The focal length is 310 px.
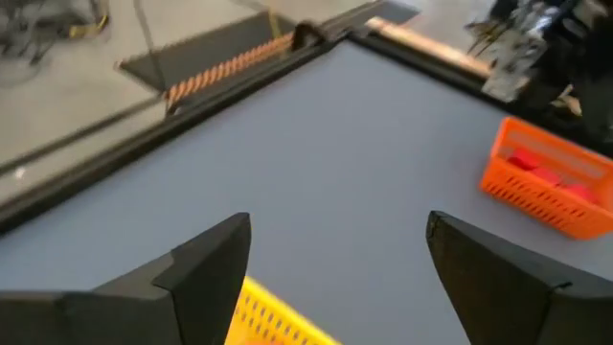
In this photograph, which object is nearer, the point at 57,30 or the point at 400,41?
the point at 400,41

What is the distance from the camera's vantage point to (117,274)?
25.8cm

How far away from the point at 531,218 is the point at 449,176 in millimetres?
107

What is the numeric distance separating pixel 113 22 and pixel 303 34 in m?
2.302

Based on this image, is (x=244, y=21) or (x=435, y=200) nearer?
(x=435, y=200)

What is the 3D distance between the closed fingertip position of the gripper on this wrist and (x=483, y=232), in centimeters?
4.5

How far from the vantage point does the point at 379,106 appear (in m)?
0.495

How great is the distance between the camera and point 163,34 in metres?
2.169

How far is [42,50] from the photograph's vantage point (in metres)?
1.877

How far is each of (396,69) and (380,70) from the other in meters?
0.035

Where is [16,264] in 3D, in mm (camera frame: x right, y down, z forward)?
(-239, 73, 251)

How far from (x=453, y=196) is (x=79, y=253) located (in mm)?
399

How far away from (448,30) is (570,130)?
2902mm

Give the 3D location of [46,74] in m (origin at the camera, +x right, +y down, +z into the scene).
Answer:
(-1.476, -0.568, 1.723)

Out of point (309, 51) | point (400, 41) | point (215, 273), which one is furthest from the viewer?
point (400, 41)

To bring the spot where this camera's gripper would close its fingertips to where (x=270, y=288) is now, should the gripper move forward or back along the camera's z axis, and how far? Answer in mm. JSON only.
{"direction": "forward", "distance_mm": 161}

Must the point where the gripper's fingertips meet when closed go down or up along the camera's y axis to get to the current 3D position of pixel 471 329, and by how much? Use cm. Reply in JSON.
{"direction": "down", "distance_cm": 2.2}

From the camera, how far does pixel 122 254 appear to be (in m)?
0.271

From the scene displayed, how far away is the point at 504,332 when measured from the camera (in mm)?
69

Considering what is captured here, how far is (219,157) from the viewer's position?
36.7cm

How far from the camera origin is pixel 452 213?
366 millimetres

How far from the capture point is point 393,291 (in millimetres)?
287

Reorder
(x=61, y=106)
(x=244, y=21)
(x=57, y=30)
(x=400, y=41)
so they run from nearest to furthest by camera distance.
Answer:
1. (x=400, y=41)
2. (x=61, y=106)
3. (x=57, y=30)
4. (x=244, y=21)

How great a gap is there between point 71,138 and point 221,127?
1475 millimetres

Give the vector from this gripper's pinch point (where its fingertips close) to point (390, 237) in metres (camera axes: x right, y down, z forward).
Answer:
(0.076, 0.047, 0.219)

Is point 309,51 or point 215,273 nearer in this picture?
point 215,273

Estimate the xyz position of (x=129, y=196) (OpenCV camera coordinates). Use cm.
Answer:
(-18.1, 2.2, 31.2)
